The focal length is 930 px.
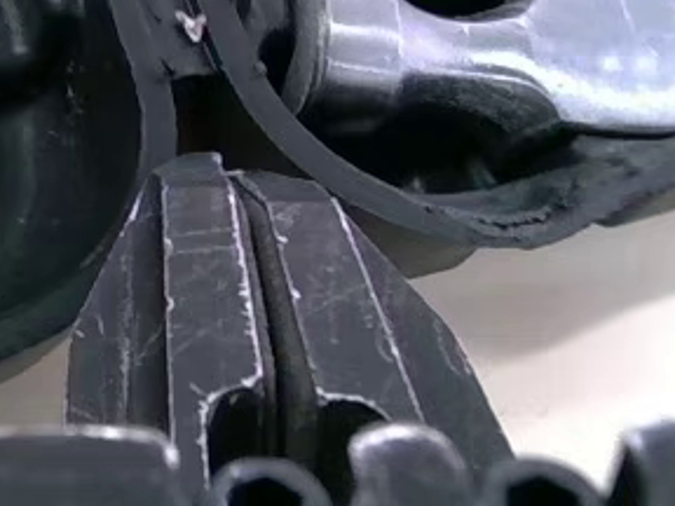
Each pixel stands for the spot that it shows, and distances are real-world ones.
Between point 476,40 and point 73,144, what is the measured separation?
62 mm

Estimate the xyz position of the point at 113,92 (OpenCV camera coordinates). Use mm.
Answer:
(-27, -20, 112)

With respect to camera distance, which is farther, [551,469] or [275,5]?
[275,5]

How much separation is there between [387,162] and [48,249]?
0.054 meters

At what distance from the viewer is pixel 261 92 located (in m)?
0.117

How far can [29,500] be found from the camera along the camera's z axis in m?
0.048

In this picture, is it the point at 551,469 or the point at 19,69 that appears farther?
the point at 19,69

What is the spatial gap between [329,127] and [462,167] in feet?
0.078

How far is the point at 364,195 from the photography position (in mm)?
117

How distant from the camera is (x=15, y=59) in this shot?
11.8 cm

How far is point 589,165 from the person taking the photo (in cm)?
13.6

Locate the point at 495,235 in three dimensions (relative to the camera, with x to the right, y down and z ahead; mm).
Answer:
(20, -3, 123)

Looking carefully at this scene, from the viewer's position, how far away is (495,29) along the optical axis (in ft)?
0.468

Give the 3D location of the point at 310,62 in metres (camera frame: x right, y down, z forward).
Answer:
(-0.004, -0.026, 0.126)

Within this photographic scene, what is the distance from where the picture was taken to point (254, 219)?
8.4 centimetres

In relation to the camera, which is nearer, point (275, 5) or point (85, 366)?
point (85, 366)

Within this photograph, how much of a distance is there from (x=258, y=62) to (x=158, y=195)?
0.125 feet

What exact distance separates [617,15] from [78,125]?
0.087 meters

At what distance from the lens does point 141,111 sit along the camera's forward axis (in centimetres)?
10.8

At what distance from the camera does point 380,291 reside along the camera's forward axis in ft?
0.251
